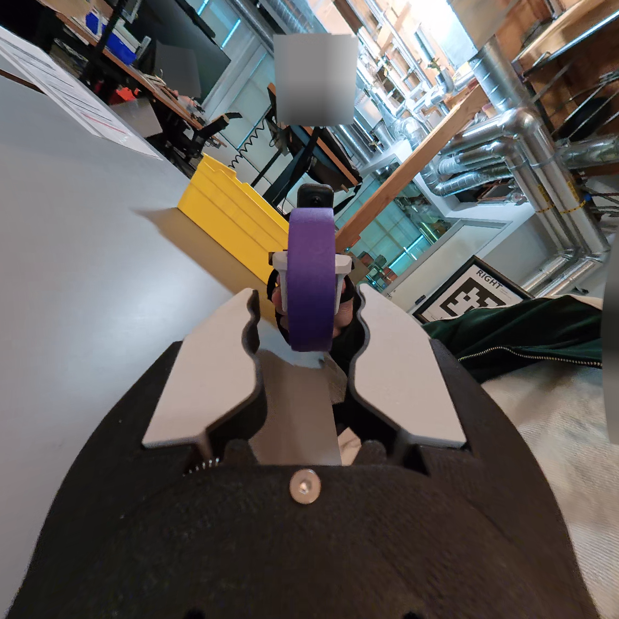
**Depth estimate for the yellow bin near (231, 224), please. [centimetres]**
46.0 centimetres.

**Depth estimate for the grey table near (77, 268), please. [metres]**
It's about 0.197 metres away.

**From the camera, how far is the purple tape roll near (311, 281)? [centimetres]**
I'd say 14.0 centimetres.

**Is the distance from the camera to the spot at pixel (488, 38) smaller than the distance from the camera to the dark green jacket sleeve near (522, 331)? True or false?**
False.

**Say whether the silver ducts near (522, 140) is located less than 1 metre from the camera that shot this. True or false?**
False.

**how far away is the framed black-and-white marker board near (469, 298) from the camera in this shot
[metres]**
That's 0.961 metres.

